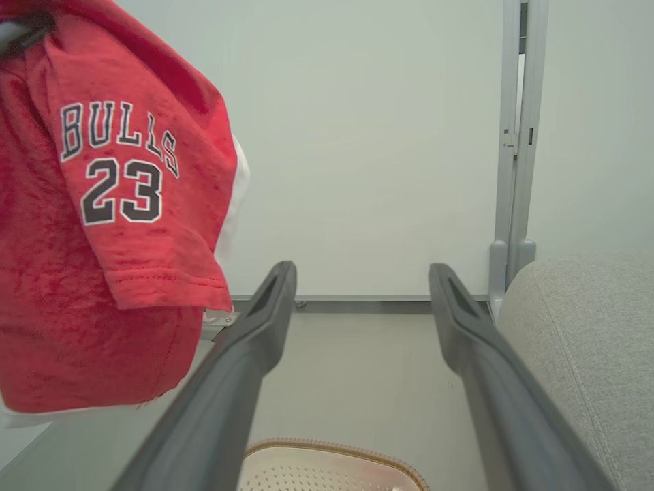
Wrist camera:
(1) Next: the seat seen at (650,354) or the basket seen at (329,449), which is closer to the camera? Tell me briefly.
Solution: Going with the seat.
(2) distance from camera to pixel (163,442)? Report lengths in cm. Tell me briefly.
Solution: 5.7 centimeters from the camera.
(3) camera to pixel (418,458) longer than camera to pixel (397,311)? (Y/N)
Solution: N
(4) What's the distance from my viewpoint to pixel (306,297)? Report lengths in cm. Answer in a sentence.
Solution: Its depth is about 101.9 centimeters.
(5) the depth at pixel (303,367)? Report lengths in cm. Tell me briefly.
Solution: Maybe 84.7 centimeters.
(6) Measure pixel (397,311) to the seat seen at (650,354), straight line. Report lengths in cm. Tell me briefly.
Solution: Roughly 72.1 centimeters.
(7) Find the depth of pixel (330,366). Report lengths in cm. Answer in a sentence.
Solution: I'd say 83.4 centimeters.
